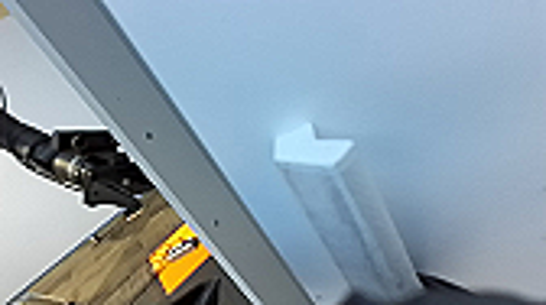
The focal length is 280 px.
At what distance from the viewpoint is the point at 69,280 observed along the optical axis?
8.191ft

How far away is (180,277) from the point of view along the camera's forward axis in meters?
1.811

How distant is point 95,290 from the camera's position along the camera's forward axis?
7.095 ft

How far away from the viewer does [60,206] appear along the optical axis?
79.27 inches

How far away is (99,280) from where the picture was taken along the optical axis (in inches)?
89.02

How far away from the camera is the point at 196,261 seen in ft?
6.148
